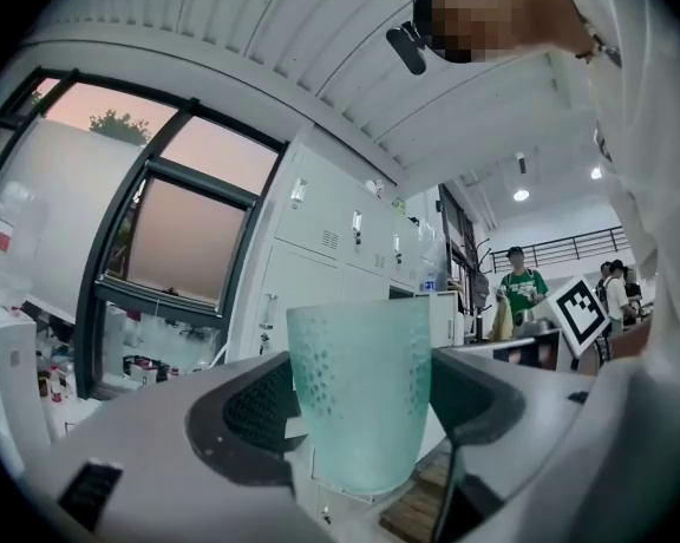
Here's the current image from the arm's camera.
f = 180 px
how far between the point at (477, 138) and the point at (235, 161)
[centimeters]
215.6 centimeters
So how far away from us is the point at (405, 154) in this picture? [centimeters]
163.1 centimeters
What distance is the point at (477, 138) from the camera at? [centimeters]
114.1 centimeters
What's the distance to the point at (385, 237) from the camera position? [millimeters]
898 millimeters
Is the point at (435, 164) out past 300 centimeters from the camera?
No
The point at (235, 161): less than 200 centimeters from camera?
Yes
